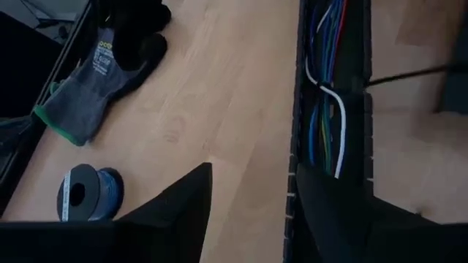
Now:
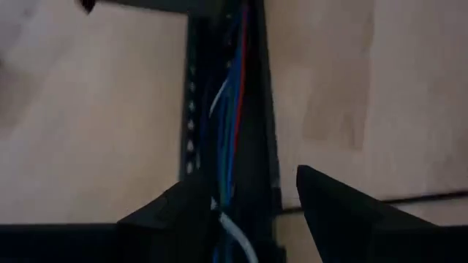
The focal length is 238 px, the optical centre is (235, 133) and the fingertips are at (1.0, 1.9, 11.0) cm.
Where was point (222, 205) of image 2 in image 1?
[322, 81]
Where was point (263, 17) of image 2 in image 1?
out of view
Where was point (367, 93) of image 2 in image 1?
out of view
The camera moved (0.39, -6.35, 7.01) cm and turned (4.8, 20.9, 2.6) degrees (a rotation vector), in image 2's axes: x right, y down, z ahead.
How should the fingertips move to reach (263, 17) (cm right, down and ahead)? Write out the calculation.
Same point in image 1: out of view, so can't triangulate
Depth by eye: about 20.1 cm
Right of the camera = (x - centre x) * depth / focal length = (263 - 235) * 20.1 / 238 = 2.4 cm
Down from the camera = (y - centre y) * depth / focal length = (17 - 133) * 20.1 / 238 = -9.8 cm
From the fingertips = (right, down, depth) - fingertips = (2.4, -9.8, 20.1) - (1.0, 1.9, 11.0) = (1.4, -11.7, 9.1) cm
Would the fingertips close on that exact spot? no
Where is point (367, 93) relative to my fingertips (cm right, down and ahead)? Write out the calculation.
Same point in image 1: out of view, so can't triangulate
Depth by eye: about 17.8 cm
Right of the camera: about 10.0 cm
Down from the camera: about -3.1 cm
From the fingertips = (right, down, depth) - fingertips = (10.0, -3.1, 17.8) - (1.0, 1.9, 11.0) = (9.0, -5.0, 6.8) cm
Would the fingertips close on that exact spot? no
